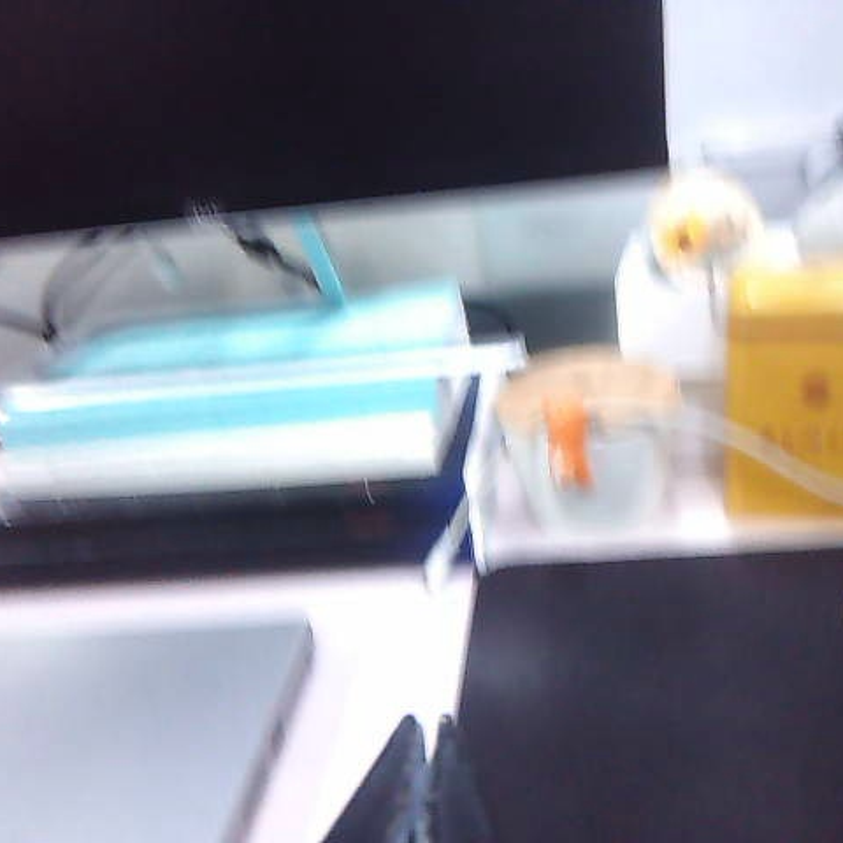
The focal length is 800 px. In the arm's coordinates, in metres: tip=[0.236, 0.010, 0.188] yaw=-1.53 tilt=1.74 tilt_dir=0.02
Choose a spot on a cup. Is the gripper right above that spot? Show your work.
Cup: pixel (587, 450)
Going straight down, the gripper lands: below the image
Error right in the image ≈ 0.034 m
Error up in the image ≈ 0.297 m
Image right, in the arm's axes = (cos(yaw), sin(yaw)) = (cos(-1.53), sin(-1.53)) = (0.041, -0.999)
Image up, in the arm's axes = (-sin(yaw), cos(yaw)) = (0.999, 0.041)
Move = error right * image right + error up * image up = 0.034 * (0.041, -0.999) + 0.297 * (0.999, 0.041) = (0.298, -0.022) m
Goal = tip + move = (0.236, 0.010) + (0.298, -0.022) = (0.534, -0.012) m
Distance to move = sqrt(0.298^2 + (-0.022)^2) = 0.299 m
Lined up (within 0.02 m)? 0.299 >= 0.02, so no
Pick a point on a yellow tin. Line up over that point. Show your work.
Yellow tin: pixel (815, 404)
Going straight down, the gripper lands: below the image
Error right in the image ≈ 0.152 m
Error up in the image ≈ 0.308 m
Image right, in the arm's axes = (cos(yaw), sin(yaw)) = (cos(-1.53), sin(-1.53)) = (0.041, -0.999)
Image up, in the arm's axes = (-sin(yaw), cos(yaw)) = (0.999, 0.041)
Move = error right * image right + error up * image up = 0.152 * (0.041, -0.999) + 0.308 * (0.999, 0.041) = (0.314, -0.139) m
Goal = tip + move = (0.236, 0.010) + (0.314, -0.139) = (0.550, -0.129) m
Distance to move = sqrt(0.314^2 + (-0.139)^2) = 0.343 m
Lined up before moving (within 0.02 m)? 0.343 >= 0.02, so no
